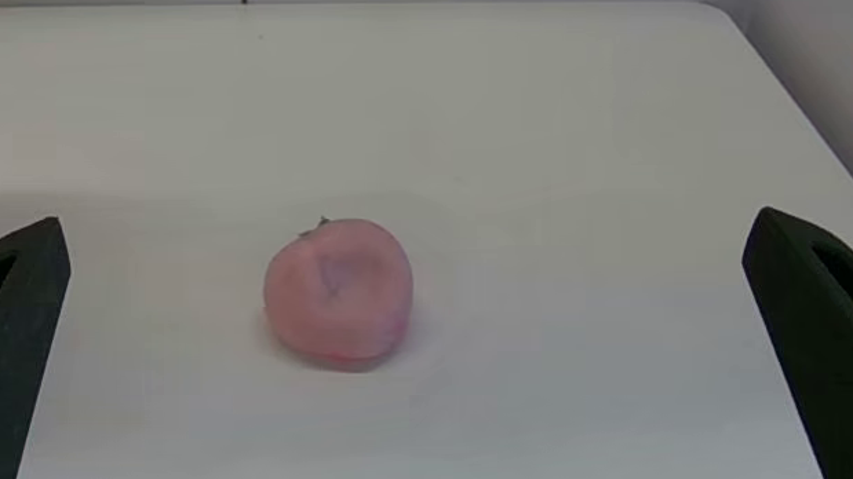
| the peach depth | 13.9 inches. |
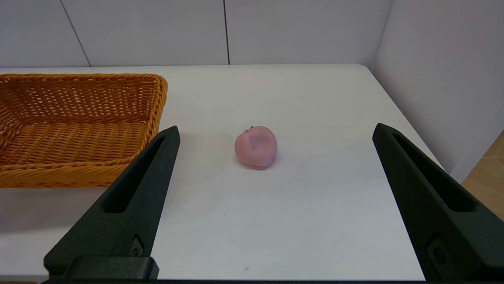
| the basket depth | 17.4 inches. |
